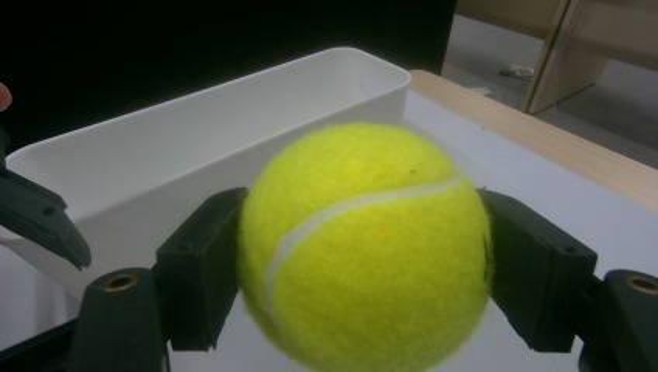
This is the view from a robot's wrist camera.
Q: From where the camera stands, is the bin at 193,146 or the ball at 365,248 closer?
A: It looks like the ball is nearer.
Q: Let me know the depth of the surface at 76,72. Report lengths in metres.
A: The camera is 0.908 m from the surface at 76,72.
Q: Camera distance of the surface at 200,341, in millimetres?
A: The camera is 69 mm from the surface at 200,341.
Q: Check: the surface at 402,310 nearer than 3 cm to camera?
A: Nope
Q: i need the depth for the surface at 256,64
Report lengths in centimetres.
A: It's roughly 116.7 cm from the lens.
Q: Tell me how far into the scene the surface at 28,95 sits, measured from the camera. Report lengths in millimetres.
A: Its depth is about 887 mm.
